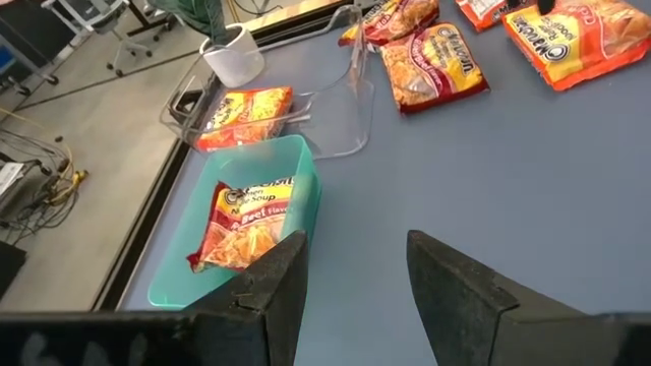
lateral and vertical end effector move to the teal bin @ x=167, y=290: 16.1cm to the left and 14.0cm down
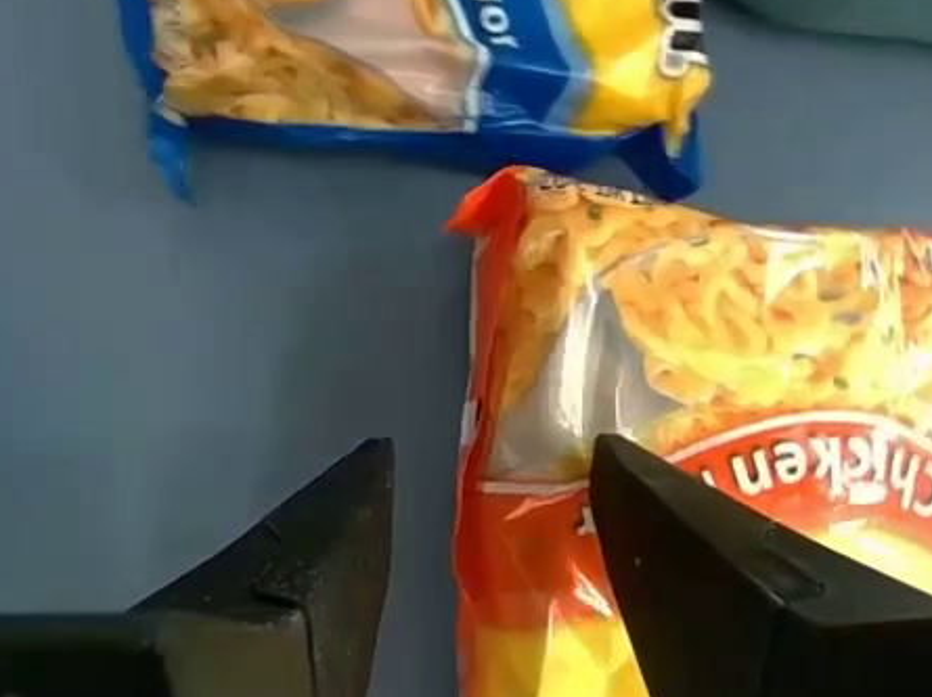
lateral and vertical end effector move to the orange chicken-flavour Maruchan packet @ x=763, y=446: 4.0cm to the right and 0.5cm up
